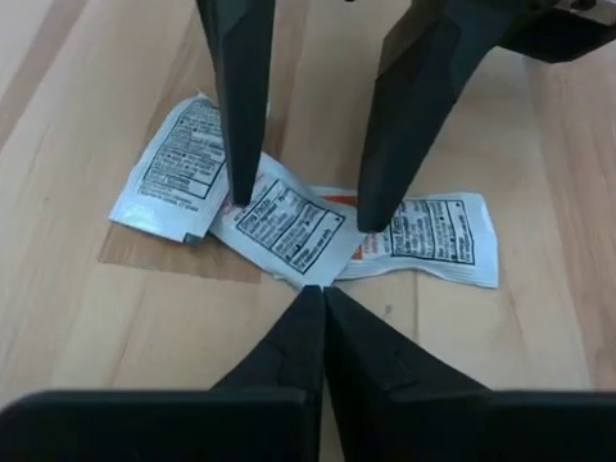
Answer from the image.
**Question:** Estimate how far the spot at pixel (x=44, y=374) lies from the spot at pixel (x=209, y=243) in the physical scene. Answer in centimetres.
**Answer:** That's roughly 4.3 centimetres.

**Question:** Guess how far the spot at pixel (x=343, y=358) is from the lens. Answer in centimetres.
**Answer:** It's about 8.1 centimetres away.

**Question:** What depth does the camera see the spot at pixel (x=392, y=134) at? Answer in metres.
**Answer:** About 0.094 metres from the camera.

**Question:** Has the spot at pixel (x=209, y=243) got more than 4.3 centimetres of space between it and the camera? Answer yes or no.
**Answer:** Yes

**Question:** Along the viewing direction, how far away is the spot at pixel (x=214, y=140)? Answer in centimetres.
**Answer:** Around 11.3 centimetres.

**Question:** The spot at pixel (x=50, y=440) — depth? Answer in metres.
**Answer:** The depth is 0.036 metres.

